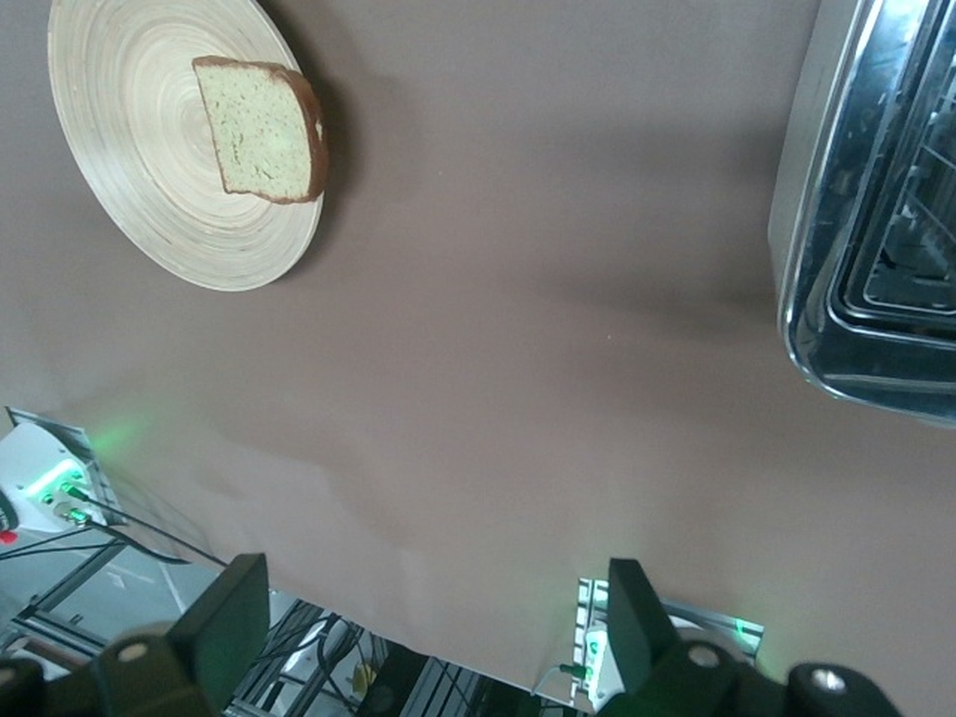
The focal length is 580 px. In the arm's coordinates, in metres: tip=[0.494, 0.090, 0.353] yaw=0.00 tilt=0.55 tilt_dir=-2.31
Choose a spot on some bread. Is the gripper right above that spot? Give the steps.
Bread: pixel (263, 112)
Going straight down, the gripper lands at: (635, 226)
Gap right in the image ≈ -0.298 m
Gap up in the image ≈ 0.082 m
Image right, in the arm's axes = (cos(yaw), sin(yaw)) = (cos(0.00), sin(0.00)) = (1.000, 0.000)
Image up, in the arm's axes = (-sin(yaw), cos(yaw)) = (0.000, 1.000)
Move = gap right · image right + gap up · image up = -0.298 · (1.000, 0.000) + 0.082 · (0.000, 1.000) = (-0.298, 0.082) m
Target = tip + move = (0.494, 0.090) + (-0.298, 0.082) = (0.196, 0.172) m
Length of the move = √((-0.298)² + 0.082²) = 0.309 m
Lined up (within 0.02 m)? 0.309 ≥ 0.02, so no
